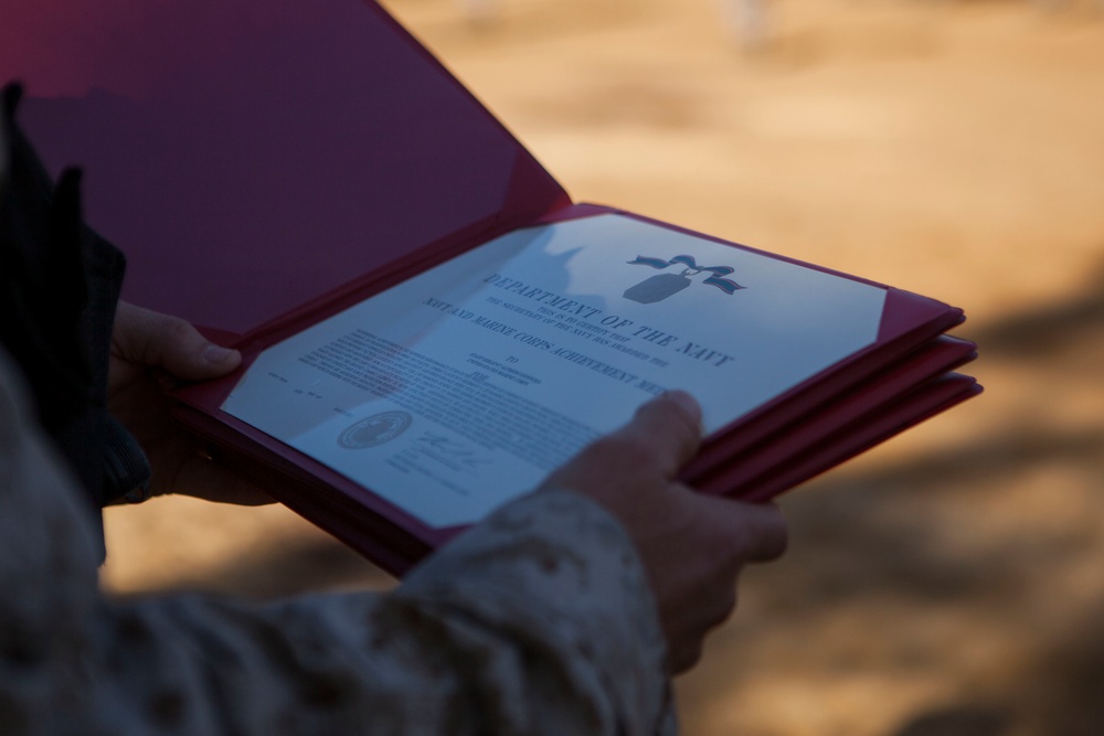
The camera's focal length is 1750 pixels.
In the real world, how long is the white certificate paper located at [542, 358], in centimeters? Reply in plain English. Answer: I make the white certificate paper located at [542, 358] about 29.0 cm.
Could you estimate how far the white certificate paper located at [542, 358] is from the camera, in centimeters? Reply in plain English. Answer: Depth: 74.9 cm.
